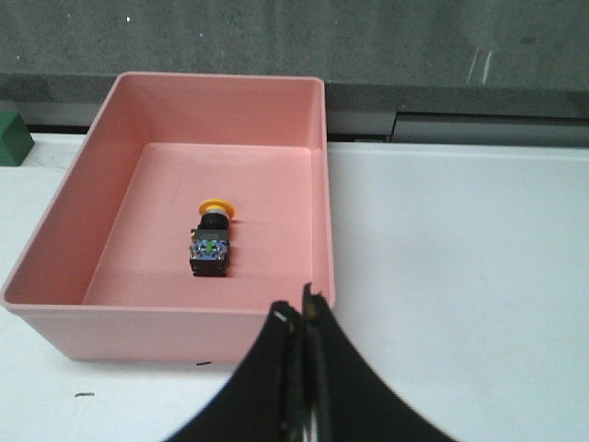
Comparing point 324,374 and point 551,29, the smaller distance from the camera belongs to point 324,374.
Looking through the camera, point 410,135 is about 613 millimeters away.
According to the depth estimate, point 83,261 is 434 millimeters from the camera.
